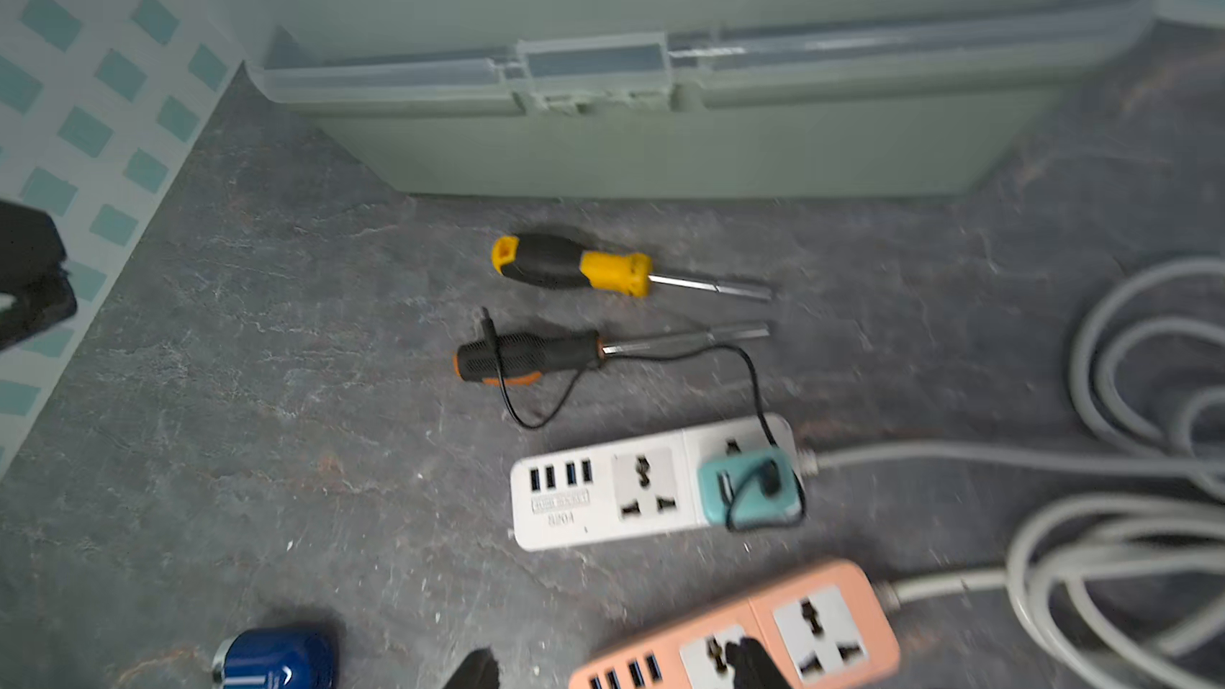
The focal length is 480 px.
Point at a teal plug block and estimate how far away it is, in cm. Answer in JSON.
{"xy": [762, 507], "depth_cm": 20.7}
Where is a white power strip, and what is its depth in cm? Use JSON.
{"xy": [618, 489], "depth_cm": 26.6}
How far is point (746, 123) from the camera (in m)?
0.244
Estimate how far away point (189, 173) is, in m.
0.449
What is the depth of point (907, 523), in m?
0.259
